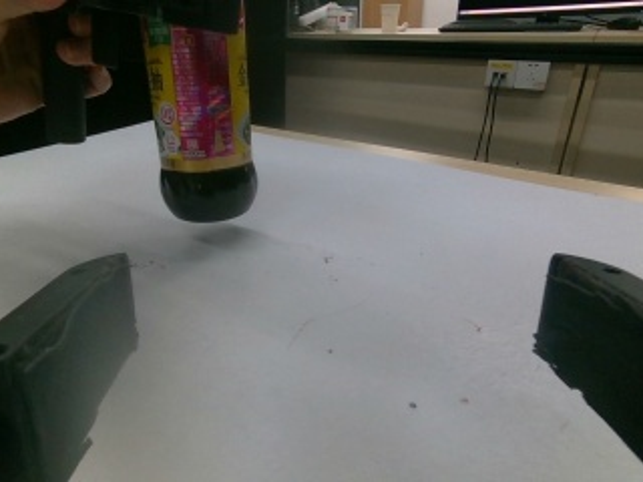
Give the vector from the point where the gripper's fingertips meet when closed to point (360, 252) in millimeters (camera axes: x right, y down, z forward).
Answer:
(24, 1, 185)

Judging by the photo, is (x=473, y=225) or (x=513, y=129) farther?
(x=513, y=129)

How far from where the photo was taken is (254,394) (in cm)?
18.6

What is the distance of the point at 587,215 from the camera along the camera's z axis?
35.1cm

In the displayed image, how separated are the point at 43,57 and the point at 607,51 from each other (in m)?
1.415

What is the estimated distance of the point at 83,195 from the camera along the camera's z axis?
39.3 centimetres

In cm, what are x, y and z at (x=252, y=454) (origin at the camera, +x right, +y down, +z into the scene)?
(-2.6, 7.9, 16.0)

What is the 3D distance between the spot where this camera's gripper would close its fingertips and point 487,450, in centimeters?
10.5

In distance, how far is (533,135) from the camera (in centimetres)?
140.0

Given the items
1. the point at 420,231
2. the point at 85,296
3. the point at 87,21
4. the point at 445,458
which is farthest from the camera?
the point at 420,231

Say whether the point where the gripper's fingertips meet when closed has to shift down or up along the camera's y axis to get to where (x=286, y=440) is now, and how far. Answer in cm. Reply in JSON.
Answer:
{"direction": "down", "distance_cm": 7.0}

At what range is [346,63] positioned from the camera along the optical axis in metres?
1.597

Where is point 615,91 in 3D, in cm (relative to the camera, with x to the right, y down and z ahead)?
(81.6, -41.7, 125.3)

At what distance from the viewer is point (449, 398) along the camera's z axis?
185 mm

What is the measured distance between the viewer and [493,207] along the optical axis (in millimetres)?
364

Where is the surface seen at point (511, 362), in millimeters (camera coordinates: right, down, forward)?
(87, 56, 205)

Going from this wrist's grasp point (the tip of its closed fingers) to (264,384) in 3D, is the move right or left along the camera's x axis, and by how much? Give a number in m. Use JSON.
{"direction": "left", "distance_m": 0.028}

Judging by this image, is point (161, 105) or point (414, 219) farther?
point (414, 219)

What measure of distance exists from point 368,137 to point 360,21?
0.581m

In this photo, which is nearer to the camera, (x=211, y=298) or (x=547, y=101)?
(x=211, y=298)

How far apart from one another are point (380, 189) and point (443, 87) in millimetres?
1211

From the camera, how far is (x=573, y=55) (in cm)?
126.1

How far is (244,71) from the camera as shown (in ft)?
0.882

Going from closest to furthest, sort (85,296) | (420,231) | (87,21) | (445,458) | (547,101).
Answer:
(85,296) → (445,458) → (87,21) → (420,231) → (547,101)

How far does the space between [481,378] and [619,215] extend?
0.237 m

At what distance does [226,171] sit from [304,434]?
0.169 m

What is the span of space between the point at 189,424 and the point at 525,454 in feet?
0.417
